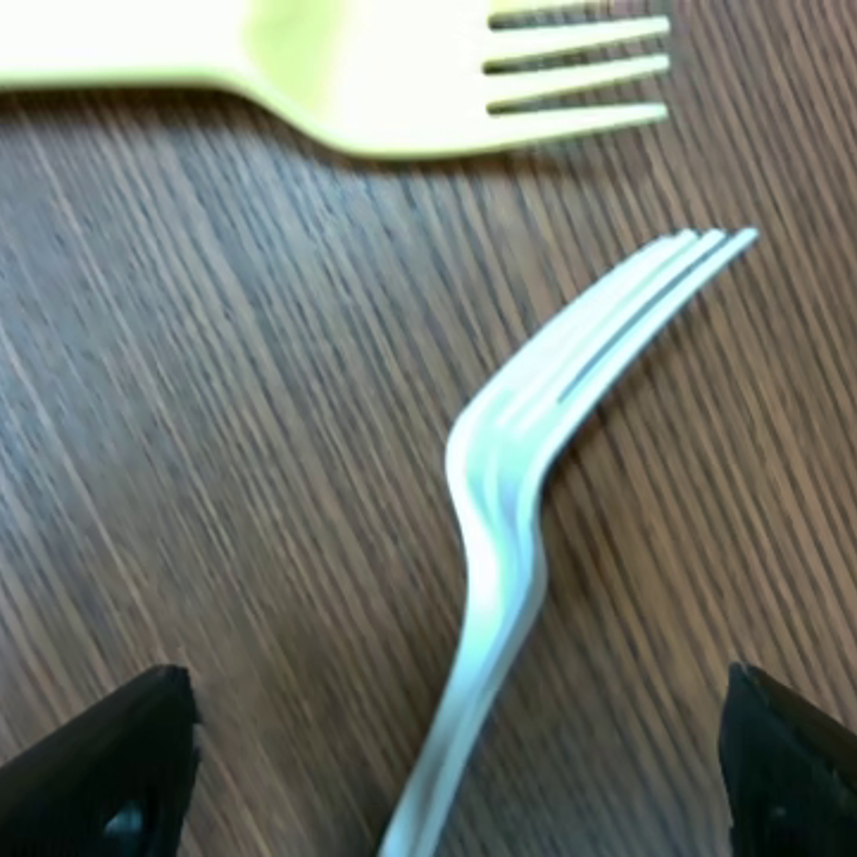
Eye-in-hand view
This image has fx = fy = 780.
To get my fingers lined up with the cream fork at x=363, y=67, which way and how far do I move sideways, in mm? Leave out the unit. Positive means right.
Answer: -14
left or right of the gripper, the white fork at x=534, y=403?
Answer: right
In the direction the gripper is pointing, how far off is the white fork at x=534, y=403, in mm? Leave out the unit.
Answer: 34
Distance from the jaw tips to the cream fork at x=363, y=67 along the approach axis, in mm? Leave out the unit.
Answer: 52
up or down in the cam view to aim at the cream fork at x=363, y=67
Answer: up
